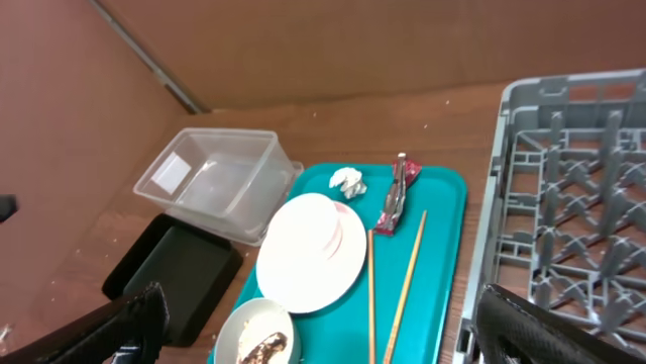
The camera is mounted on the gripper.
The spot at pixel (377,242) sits 19.2 in from the camera.
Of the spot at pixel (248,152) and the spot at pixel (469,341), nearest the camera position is the spot at pixel (469,341).
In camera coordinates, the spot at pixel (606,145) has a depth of 15.1 in.
